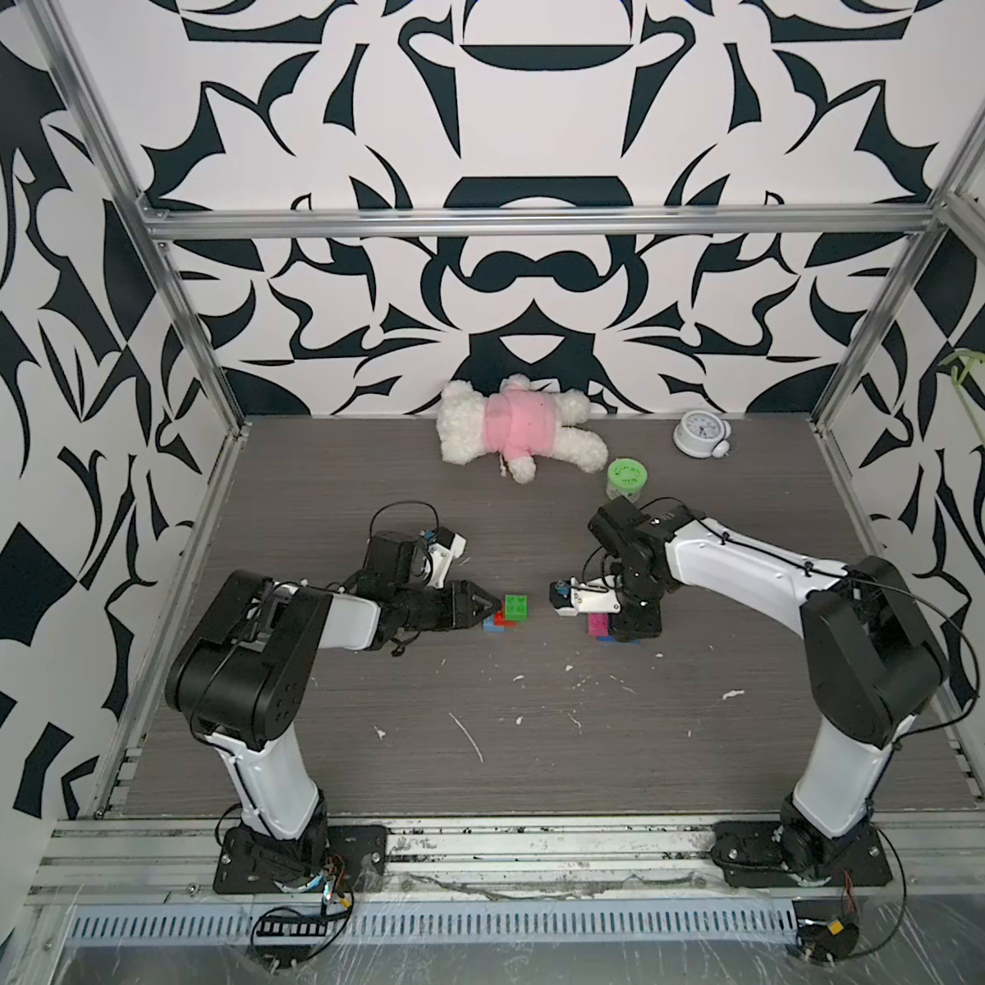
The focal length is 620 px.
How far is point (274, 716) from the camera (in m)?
0.494
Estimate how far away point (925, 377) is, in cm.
99.1
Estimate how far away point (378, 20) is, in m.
0.762
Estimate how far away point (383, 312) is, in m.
1.099
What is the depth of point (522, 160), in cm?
89.4
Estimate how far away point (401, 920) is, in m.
0.716
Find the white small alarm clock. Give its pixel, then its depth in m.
(703, 433), 1.160 m
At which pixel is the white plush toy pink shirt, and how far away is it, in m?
(517, 425), 1.098 m
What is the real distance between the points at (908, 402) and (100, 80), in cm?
128.4
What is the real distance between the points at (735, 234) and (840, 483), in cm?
52.3
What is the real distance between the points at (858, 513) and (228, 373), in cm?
121.0
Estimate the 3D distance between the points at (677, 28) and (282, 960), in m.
1.191
